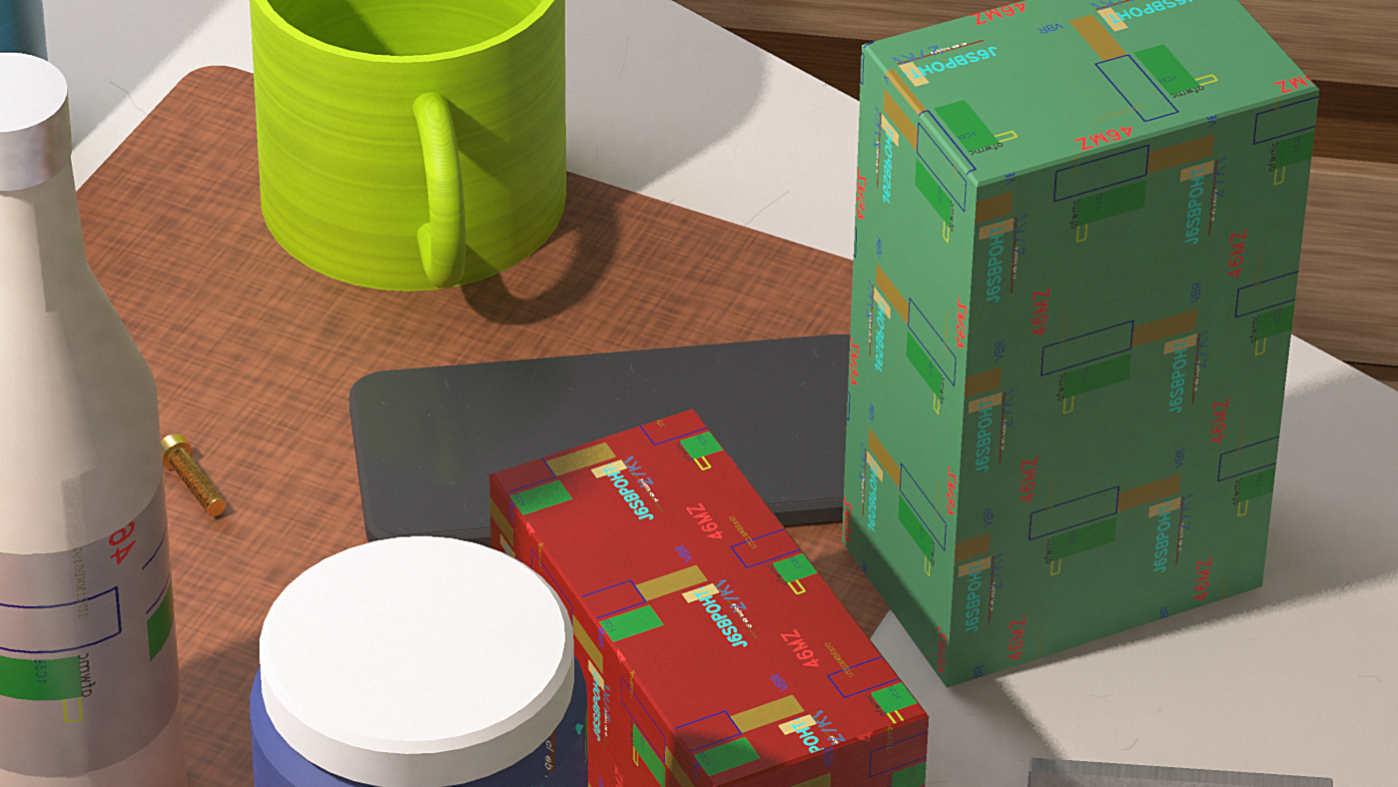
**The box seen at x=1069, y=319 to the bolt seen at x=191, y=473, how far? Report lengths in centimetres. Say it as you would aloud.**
twenty-seven centimetres

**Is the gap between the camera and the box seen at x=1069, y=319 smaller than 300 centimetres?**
yes

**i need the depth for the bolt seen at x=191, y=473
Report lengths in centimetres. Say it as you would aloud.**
one hundred thirty-nine centimetres

